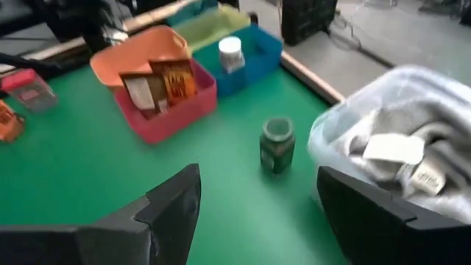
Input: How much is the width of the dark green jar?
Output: 5.2 centimetres
